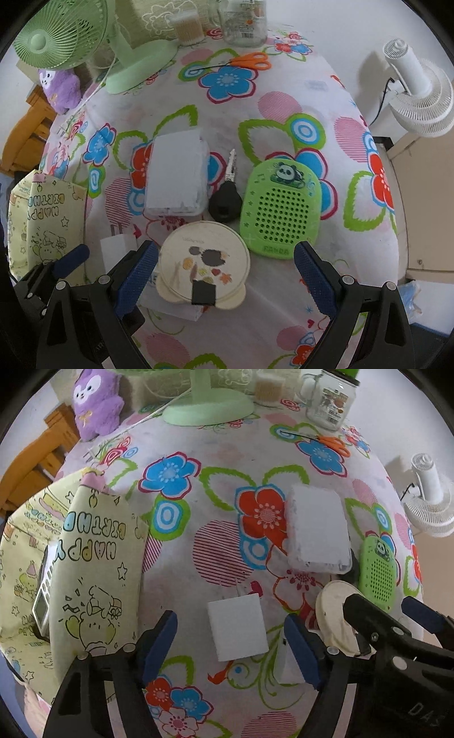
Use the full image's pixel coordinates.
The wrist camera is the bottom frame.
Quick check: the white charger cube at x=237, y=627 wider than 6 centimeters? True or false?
false
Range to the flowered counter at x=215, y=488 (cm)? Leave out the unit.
17.3
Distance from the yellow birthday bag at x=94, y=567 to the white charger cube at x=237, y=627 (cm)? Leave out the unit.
10.3
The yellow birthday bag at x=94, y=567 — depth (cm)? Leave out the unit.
8.0
